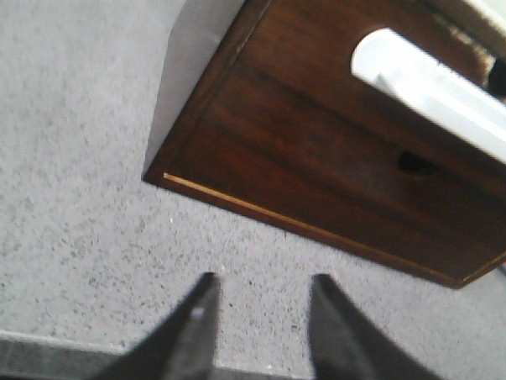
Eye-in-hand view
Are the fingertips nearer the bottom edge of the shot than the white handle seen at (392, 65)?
Yes.

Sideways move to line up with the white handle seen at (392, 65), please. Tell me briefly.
Something like 76 millimetres right.

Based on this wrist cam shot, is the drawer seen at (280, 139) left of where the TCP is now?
No.

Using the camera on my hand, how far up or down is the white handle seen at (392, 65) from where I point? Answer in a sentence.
It's 52 millimetres up.

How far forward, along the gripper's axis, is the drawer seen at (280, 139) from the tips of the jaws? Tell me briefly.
Something like 181 millimetres.

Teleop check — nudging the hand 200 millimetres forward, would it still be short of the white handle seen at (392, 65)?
No.

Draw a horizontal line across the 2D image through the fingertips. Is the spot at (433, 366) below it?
Yes.

